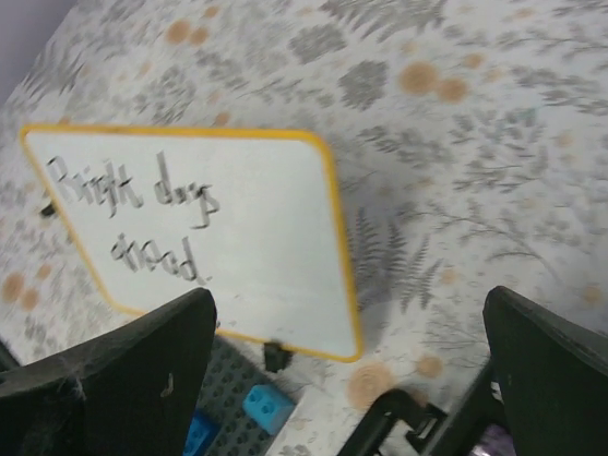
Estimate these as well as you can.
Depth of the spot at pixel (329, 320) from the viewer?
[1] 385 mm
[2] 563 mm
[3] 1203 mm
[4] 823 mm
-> 1
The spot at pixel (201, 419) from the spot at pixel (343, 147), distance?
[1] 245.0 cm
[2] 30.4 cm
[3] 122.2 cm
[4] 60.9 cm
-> 2
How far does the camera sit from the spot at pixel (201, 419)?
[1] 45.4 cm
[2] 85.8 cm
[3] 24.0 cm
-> 1
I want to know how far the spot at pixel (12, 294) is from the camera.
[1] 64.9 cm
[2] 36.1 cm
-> 1
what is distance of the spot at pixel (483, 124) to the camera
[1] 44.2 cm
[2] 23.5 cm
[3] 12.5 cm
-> 1
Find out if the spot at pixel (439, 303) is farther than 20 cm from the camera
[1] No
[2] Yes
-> 2
